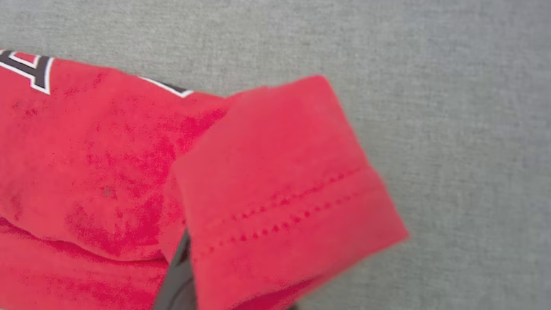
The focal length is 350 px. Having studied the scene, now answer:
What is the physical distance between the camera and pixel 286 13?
0.196 metres

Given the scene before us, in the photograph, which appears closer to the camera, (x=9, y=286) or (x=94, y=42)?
(x=9, y=286)

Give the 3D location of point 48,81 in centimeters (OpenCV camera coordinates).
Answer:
(-12.7, -4.2, 18.2)

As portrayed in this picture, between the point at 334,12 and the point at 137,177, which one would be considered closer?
the point at 137,177

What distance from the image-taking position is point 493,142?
17.5 cm

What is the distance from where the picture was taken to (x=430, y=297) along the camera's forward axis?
0.159m

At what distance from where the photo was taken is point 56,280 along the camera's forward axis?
0.164 metres

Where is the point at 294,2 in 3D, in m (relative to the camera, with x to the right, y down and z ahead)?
(0.009, -0.081, 0.198)

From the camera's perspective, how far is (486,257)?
162mm

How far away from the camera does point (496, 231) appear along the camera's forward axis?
0.540ft

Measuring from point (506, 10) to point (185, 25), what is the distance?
0.163 m

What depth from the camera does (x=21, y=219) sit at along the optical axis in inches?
6.55

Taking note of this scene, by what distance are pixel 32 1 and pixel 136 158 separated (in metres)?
0.138

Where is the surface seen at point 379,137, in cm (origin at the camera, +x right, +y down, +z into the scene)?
(4.9, -0.8, 17.6)

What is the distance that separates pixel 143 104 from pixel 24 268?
0.112 m

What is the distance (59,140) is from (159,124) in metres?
0.059

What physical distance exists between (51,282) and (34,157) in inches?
2.74

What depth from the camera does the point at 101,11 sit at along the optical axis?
0.203 metres

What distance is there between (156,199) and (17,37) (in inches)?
5.76

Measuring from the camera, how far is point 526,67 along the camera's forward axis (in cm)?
18.5
